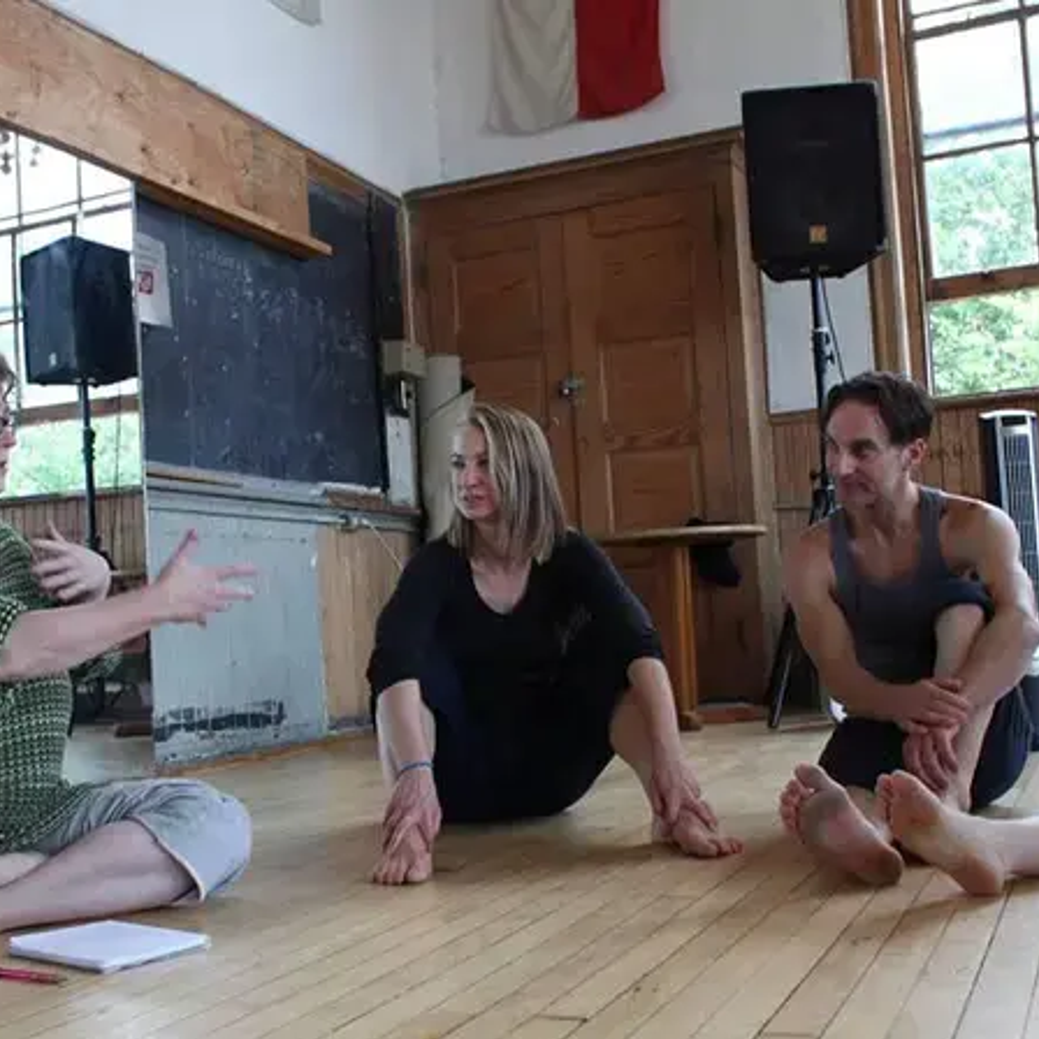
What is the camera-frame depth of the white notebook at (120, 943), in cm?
178.1
